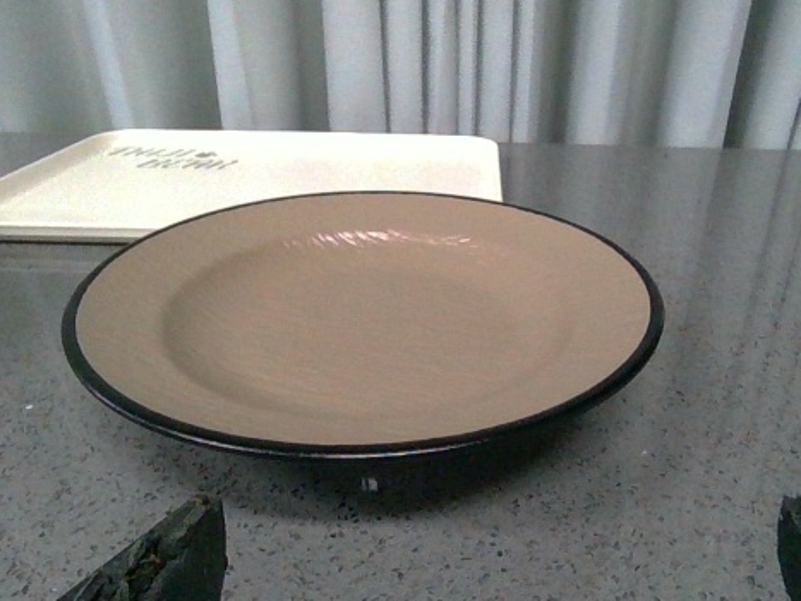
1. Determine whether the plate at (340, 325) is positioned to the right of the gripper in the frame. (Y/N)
N
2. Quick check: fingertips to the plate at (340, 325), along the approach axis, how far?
198 mm
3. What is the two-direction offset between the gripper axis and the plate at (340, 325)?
49 mm left and 69 mm down
